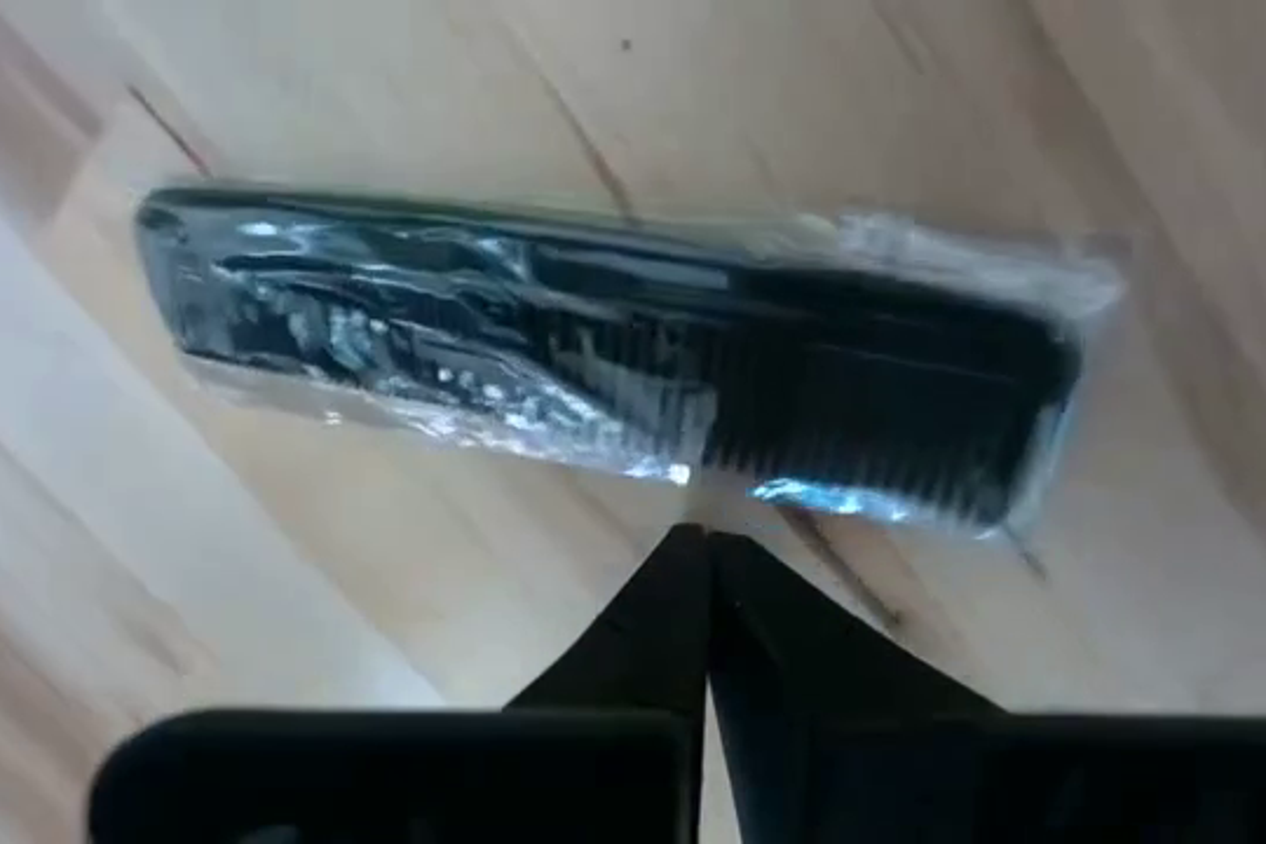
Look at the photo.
- Report the longest visible dimension of the black plastic comb. Use cm. No need to be exact. Use a full sentence.
- Physically, the black plastic comb is about 13 cm in length.
